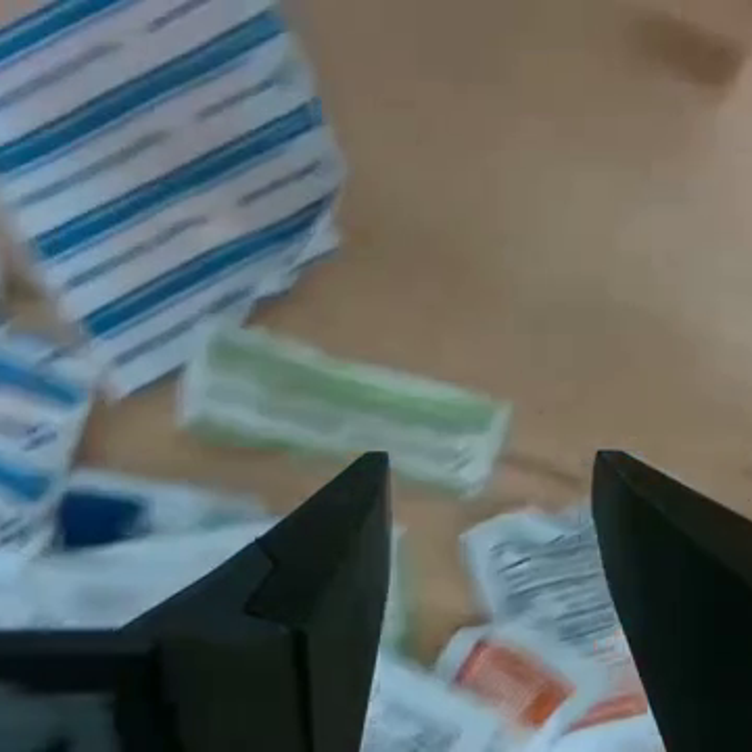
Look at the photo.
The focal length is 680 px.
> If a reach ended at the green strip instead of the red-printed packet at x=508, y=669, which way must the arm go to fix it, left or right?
right
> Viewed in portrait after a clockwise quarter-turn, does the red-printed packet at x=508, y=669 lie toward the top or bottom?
bottom
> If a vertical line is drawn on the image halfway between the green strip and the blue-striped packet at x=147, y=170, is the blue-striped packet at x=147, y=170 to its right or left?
left
